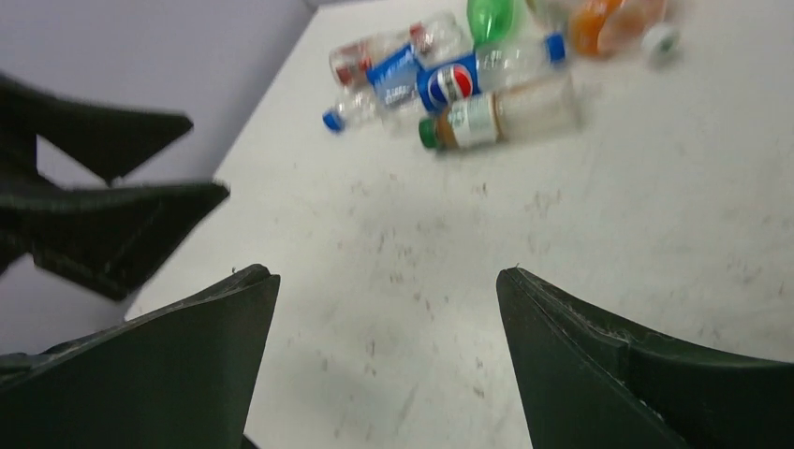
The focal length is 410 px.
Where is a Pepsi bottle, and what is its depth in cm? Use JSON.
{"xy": [401, 97], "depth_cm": 54.8}
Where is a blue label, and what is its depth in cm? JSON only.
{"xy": [448, 83], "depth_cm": 48.1}
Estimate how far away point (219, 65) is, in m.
0.748
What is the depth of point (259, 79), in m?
0.817
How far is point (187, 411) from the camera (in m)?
0.086
